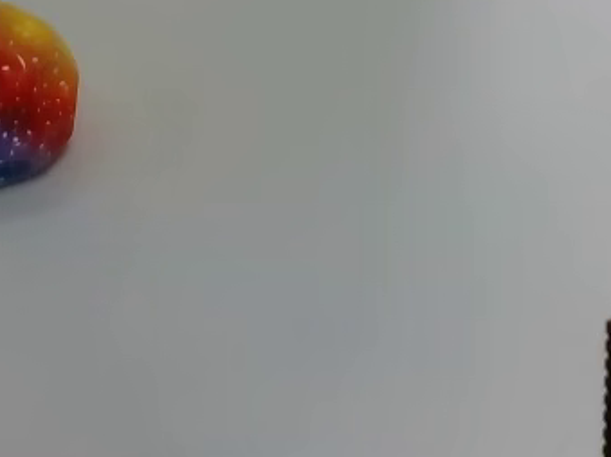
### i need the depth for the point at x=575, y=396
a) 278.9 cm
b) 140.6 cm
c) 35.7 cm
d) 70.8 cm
c) 35.7 cm

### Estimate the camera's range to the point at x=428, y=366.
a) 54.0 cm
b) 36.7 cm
b) 36.7 cm

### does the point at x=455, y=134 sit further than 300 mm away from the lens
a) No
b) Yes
b) Yes

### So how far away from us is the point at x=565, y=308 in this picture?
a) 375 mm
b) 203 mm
a) 375 mm

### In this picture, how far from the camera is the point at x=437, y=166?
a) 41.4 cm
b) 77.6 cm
a) 41.4 cm

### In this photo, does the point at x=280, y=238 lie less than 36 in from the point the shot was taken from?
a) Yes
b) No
a) Yes

